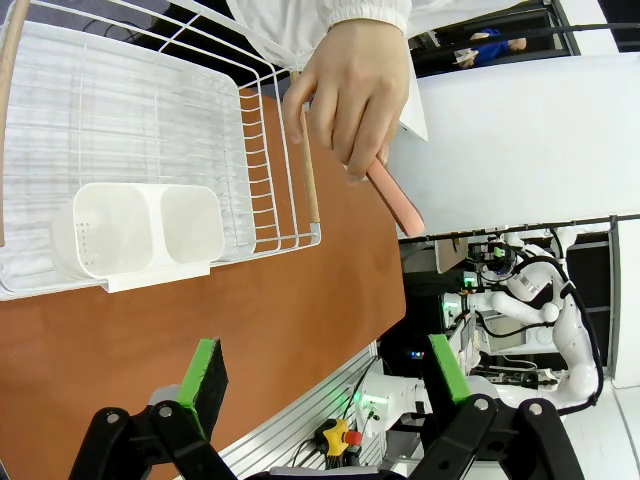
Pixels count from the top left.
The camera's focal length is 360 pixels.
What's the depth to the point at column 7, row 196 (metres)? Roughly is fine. 0.3
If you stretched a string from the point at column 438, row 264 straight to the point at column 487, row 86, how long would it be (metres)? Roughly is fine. 1.0
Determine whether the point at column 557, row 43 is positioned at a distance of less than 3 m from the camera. No.
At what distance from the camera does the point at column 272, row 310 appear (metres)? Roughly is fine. 0.6
